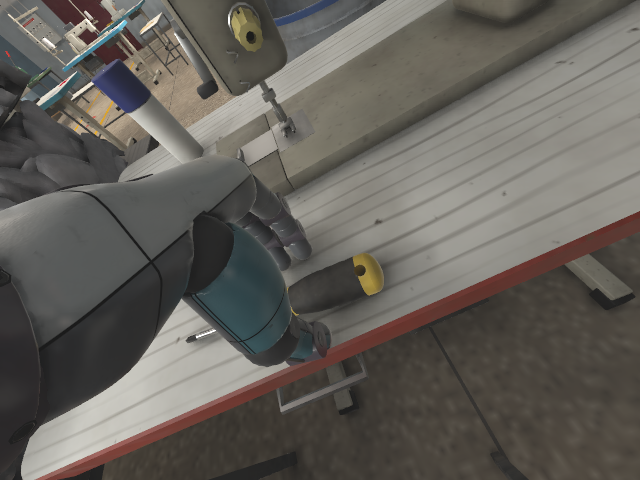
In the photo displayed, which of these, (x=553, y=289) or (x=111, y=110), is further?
(x=111, y=110)

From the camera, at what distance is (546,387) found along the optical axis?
2.238ft

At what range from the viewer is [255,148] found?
355 mm

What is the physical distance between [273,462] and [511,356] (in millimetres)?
750

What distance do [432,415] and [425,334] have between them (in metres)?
0.227

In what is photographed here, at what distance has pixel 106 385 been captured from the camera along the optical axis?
0.210 ft

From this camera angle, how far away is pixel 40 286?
0.051m

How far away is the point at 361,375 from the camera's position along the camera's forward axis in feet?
0.851

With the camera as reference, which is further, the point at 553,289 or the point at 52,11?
the point at 52,11

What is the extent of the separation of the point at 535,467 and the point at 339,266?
2.798 ft

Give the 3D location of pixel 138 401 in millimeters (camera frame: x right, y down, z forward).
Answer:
(-176, 156, 245)

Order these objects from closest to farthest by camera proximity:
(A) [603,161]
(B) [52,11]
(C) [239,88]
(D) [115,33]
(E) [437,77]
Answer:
(A) [603,161] < (C) [239,88] < (E) [437,77] < (D) [115,33] < (B) [52,11]

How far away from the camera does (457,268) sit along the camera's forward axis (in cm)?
19.4

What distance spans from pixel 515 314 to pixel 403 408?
0.453 metres

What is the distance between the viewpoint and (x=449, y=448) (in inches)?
27.37

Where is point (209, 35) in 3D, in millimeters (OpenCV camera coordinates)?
(-96, -177, 219)

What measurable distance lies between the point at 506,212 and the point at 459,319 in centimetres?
76.8

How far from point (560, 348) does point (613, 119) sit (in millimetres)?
779

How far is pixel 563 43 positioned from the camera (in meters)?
0.265

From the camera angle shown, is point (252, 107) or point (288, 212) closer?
point (288, 212)

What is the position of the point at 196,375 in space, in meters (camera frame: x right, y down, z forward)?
(-0.114, 0.126, 0.235)

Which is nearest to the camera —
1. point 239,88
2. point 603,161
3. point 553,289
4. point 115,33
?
point 603,161

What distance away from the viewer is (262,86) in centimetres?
29.4
